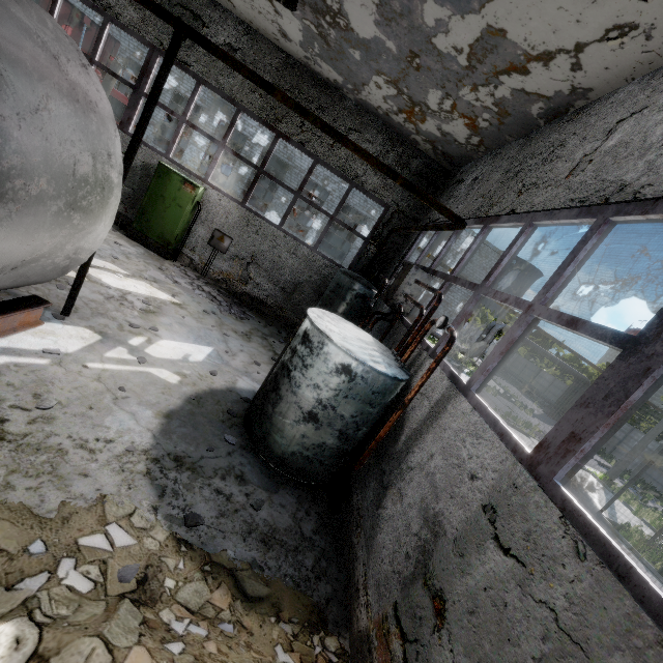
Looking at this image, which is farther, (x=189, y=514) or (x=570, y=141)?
(x=570, y=141)

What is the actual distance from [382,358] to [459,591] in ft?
10.2

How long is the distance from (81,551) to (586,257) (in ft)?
18.1

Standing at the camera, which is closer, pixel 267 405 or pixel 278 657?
pixel 278 657

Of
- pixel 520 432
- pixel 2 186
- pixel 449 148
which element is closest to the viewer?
pixel 2 186

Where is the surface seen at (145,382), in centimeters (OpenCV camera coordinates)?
(-284, 78, 506)

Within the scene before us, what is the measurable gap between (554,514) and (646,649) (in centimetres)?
74

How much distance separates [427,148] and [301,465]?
9.36 m

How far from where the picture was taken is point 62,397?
404 centimetres

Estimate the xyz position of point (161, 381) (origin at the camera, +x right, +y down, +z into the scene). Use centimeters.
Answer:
(-271, 80, 528)

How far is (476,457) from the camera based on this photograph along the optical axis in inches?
126

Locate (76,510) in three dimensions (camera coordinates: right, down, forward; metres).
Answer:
(-2.35, 1.65, 3.05)

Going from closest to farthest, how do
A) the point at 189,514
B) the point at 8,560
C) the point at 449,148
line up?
1. the point at 8,560
2. the point at 189,514
3. the point at 449,148

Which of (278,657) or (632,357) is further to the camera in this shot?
(278,657)

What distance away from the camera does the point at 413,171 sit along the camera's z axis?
10.2 meters

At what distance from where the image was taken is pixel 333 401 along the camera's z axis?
468 centimetres

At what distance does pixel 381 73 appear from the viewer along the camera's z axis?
7426mm

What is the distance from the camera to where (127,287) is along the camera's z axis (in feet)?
24.3

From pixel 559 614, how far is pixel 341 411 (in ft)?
10.1

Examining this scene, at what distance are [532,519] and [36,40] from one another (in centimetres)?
600

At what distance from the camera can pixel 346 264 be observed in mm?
34250

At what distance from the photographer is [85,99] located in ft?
12.1

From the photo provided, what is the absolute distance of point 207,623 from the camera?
2855mm
